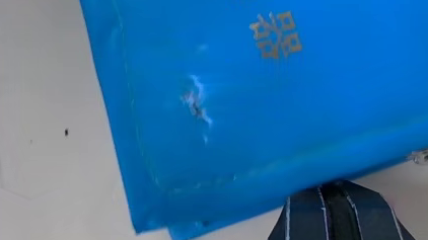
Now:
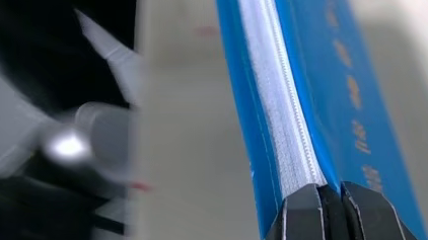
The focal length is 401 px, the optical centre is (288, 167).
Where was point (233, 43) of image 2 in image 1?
out of view
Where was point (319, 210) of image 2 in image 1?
on the gripper
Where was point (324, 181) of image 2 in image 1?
moved
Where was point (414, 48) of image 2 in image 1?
out of view
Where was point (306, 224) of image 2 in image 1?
on the gripper
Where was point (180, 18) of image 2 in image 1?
out of view
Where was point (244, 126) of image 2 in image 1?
moved
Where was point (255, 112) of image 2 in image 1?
moved
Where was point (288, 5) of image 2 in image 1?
out of view
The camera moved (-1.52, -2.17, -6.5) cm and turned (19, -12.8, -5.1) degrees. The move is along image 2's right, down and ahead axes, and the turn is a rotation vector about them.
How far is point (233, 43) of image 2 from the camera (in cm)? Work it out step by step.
In image 1: out of view, so can't triangulate
Estimated depth ≈ 12.1 cm
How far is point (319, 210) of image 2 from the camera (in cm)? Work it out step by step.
In image 1: it moves with the camera, so can't triangulate
Estimated depth ≈ 7.5 cm
